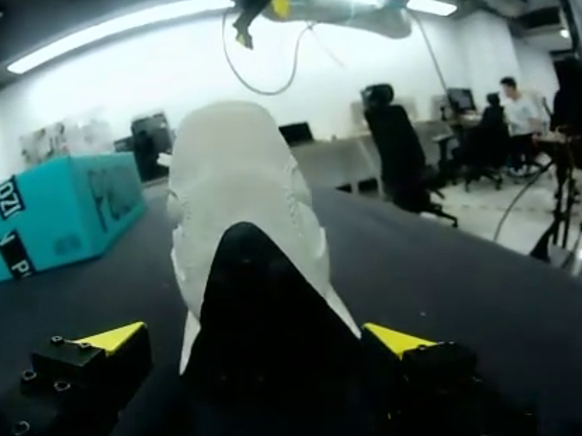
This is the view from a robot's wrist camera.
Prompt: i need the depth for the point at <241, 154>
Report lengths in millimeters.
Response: 105mm.

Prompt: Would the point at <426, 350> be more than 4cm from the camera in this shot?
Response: Yes.

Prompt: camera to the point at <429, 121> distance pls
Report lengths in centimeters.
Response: 339.3cm.

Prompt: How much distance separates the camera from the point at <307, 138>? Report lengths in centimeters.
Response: 302.7cm.

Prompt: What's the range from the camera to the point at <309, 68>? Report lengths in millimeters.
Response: 3161mm.

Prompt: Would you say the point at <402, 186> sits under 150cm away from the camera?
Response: No.

